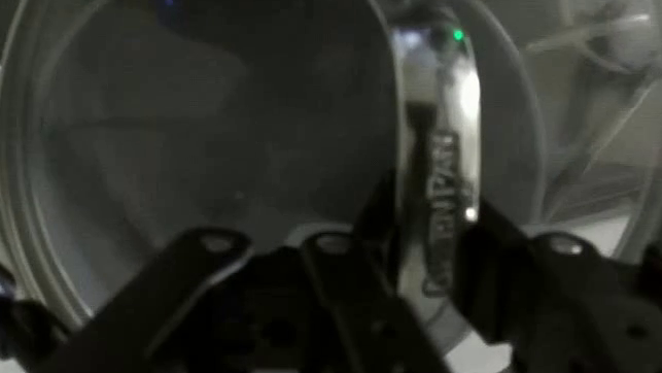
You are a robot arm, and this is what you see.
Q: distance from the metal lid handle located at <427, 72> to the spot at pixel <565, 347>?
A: 2 in
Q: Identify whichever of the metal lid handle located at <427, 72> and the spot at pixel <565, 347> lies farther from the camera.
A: the metal lid handle located at <427, 72>
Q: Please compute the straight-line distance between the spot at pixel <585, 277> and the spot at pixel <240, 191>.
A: 4 in
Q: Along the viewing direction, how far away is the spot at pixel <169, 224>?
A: 7 in
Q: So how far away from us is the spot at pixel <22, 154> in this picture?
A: 7 in
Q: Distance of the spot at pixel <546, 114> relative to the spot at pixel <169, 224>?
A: 4 in
